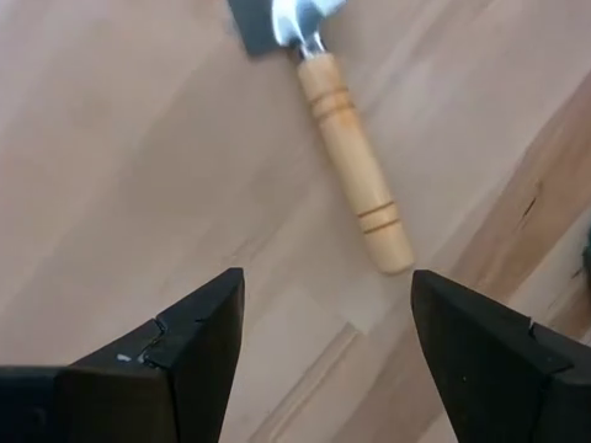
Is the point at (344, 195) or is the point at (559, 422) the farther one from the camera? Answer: point at (344, 195)
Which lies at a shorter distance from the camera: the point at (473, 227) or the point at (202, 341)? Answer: point at (202, 341)
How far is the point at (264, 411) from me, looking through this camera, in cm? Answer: 19
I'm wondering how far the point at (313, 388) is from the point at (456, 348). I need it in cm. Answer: 12
